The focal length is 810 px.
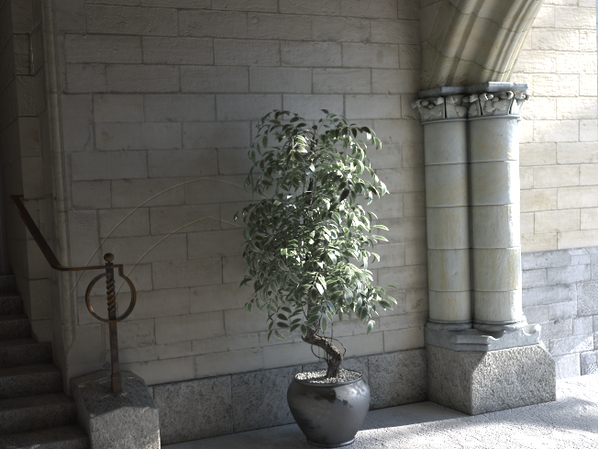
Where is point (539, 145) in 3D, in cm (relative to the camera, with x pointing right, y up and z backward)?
(144, 47, -499)

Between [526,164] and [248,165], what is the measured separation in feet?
5.94

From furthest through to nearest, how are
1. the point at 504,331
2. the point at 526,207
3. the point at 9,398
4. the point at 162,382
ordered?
the point at 526,207
the point at 504,331
the point at 162,382
the point at 9,398

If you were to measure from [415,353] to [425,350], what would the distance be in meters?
0.07

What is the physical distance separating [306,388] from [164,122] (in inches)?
56.8

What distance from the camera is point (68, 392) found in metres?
3.73

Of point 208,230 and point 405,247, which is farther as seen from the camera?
point 405,247

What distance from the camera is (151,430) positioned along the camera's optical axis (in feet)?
11.4

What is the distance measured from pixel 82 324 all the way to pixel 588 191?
3221 mm

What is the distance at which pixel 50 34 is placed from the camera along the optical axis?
3.68 meters

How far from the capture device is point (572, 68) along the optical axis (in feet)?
16.7

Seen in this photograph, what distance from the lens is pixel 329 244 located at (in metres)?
3.59

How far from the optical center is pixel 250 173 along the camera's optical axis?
387cm

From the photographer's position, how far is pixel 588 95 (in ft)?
16.9

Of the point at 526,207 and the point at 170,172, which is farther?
the point at 526,207

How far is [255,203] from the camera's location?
163 inches

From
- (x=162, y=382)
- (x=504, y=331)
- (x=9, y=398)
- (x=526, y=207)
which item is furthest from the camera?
(x=526, y=207)

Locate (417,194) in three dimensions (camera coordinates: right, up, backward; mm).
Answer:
(661, 167, -4598)

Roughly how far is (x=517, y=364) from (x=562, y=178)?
4.26 feet

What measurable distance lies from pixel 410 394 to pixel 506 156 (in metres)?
1.40

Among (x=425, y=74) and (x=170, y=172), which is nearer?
(x=170, y=172)

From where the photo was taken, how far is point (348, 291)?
3566 mm

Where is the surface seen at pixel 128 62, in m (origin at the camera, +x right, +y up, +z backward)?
(-0.81, 0.76, -3.84)
